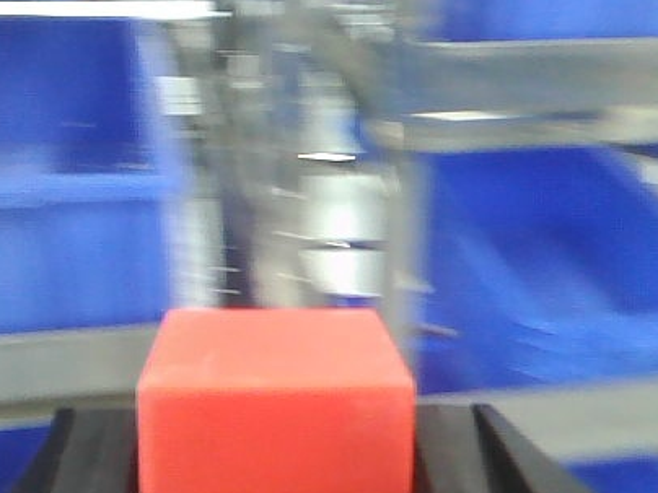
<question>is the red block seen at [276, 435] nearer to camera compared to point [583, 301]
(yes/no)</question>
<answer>Yes.</answer>
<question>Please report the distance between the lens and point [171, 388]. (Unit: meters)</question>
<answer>0.095 meters.</answer>
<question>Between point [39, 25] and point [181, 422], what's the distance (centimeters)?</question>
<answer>102.0 centimeters.</answer>
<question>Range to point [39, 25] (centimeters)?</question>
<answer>100.5 centimeters.</answer>
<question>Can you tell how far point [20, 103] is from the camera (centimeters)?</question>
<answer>104.2 centimeters.</answer>
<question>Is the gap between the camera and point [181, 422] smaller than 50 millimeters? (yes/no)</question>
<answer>No.</answer>
